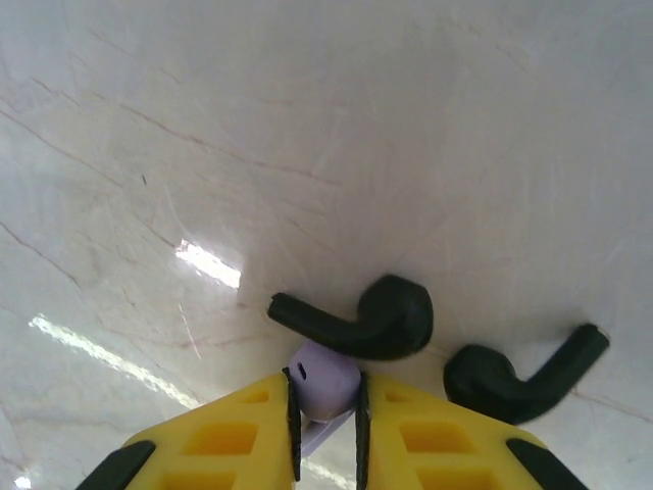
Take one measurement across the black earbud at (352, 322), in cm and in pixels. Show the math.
Actual size ≈ 2.8 cm
Opposite edges: (297, 332), (431, 310)
Size in the image = √((431 - 297)² + (332 - 310)²) = 136 px
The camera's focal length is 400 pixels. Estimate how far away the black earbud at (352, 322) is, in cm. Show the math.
Distance = focal length · actual size / size in the image = 400 · 2.8 / 136 = 8.2 cm
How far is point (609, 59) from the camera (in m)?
0.07
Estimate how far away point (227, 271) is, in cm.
8.6
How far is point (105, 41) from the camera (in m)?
0.07
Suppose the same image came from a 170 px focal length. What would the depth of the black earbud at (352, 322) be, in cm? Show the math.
Distance = focal length · actual size / size in the image = 170 · 2.8 / 136 = 3.5 cm
